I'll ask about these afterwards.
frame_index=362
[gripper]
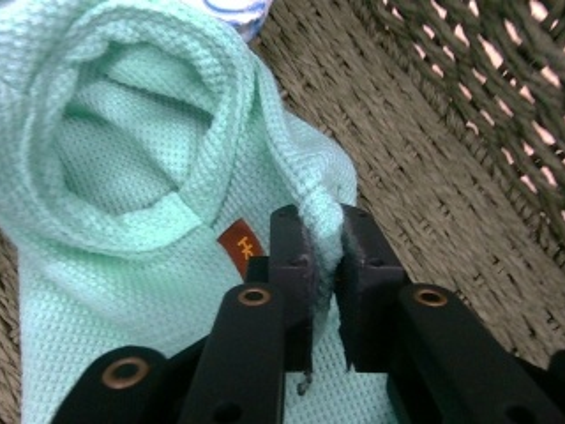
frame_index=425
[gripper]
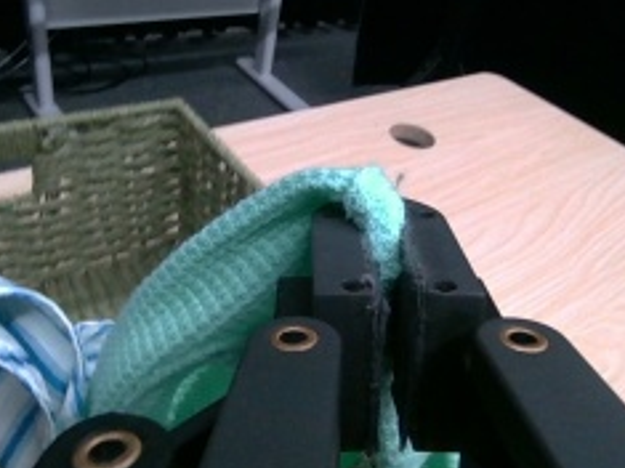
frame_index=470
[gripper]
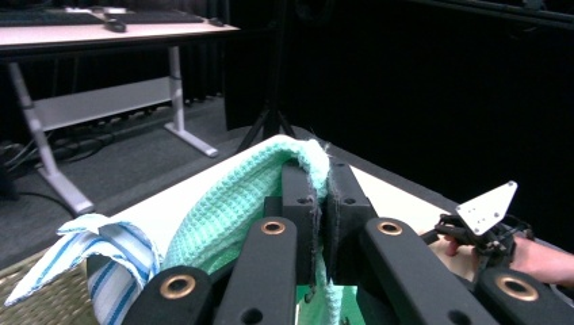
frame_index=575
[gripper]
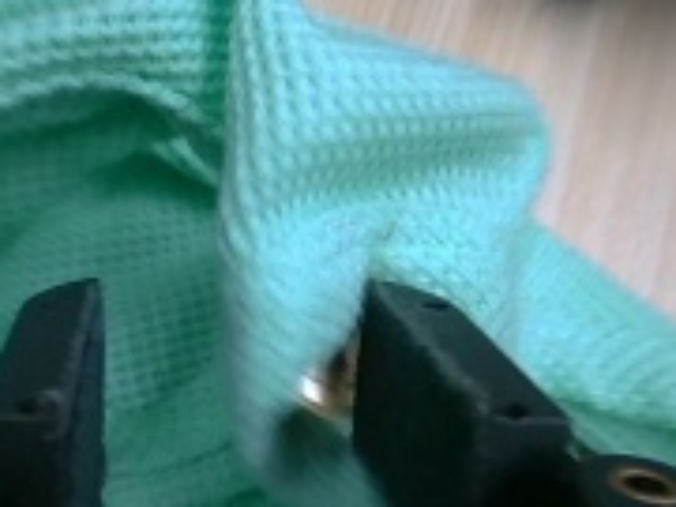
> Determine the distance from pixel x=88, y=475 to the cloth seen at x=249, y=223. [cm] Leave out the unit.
3.2
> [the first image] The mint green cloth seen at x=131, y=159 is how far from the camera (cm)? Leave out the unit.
11.6
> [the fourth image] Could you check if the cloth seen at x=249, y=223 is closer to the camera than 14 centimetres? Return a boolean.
True
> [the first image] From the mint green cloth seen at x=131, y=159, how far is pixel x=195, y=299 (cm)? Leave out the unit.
4.6
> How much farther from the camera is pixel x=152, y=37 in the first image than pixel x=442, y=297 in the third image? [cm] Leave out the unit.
4.6
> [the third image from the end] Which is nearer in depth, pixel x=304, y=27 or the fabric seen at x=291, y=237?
fabric seen at x=291, y=237
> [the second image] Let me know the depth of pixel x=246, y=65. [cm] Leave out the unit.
214.0
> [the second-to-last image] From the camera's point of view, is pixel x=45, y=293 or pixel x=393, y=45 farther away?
pixel x=393, y=45
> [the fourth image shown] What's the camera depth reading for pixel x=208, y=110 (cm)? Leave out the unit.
9.7
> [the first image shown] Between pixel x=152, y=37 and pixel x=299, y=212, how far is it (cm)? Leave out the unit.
5.8
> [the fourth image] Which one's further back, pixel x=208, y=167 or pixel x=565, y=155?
pixel x=565, y=155
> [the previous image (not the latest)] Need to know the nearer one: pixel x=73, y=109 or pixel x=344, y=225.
pixel x=344, y=225
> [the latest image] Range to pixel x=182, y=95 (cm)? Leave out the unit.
9.6
